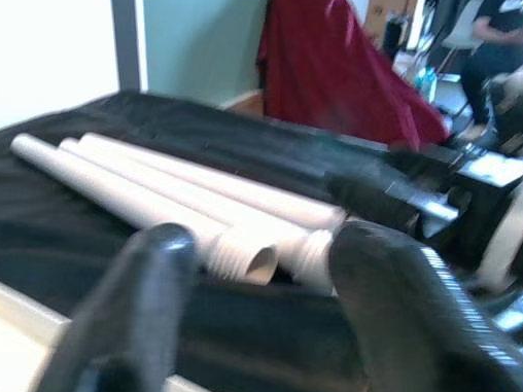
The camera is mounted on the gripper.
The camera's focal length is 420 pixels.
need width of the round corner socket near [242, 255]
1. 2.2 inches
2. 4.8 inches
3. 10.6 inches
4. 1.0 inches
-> 1
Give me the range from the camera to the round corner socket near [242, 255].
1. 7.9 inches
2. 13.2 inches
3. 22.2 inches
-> 2
